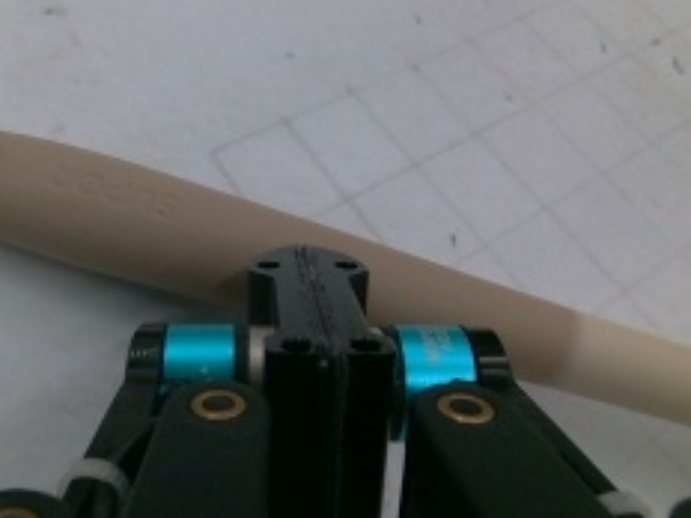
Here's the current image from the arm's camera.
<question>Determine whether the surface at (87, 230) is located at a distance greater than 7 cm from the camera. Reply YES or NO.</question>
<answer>YES</answer>
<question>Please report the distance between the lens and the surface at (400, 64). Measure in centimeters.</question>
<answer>Approximately 16.6 cm</answer>
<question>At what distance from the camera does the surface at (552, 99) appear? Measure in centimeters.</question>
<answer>Approximately 17.3 cm</answer>
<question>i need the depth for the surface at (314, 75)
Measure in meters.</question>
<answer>Approximately 0.156 m</answer>
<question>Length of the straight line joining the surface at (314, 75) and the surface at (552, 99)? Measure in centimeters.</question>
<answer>Approximately 6.1 cm</answer>
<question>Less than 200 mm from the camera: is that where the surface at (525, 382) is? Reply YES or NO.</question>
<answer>YES</answer>
